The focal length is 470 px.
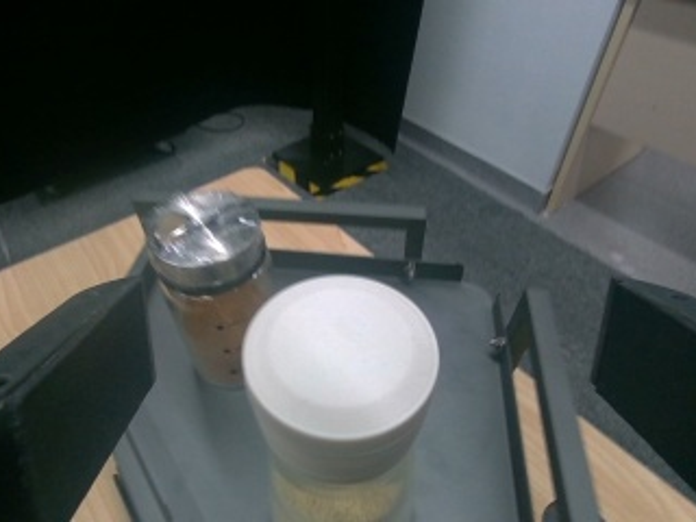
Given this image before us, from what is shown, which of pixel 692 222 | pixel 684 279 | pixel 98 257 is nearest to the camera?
pixel 98 257

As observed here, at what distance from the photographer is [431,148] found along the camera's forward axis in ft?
6.997

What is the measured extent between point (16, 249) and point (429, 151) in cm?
165.9

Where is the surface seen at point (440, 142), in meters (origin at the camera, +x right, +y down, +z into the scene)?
(0.404, -0.520, 2.090)

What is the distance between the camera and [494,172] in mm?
1960

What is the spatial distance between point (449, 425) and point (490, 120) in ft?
5.579

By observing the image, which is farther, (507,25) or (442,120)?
(442,120)

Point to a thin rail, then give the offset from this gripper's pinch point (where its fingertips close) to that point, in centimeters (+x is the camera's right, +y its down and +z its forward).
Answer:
(349,264), offset (-0.4, -0.3, 37.8)

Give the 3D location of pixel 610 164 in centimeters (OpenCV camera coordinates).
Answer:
(107.7, -39.8, 197.9)

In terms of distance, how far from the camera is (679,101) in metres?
1.370

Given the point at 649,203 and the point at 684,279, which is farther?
the point at 649,203

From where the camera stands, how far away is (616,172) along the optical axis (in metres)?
2.049

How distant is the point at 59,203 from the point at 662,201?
7.610 feet

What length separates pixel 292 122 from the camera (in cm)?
224.5

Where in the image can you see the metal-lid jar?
[201,246]

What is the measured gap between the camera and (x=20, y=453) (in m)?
0.057

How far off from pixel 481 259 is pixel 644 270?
53.7 cm

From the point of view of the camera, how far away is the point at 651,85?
1.403 meters

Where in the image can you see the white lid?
(340,359)

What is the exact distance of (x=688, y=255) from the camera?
1.668m
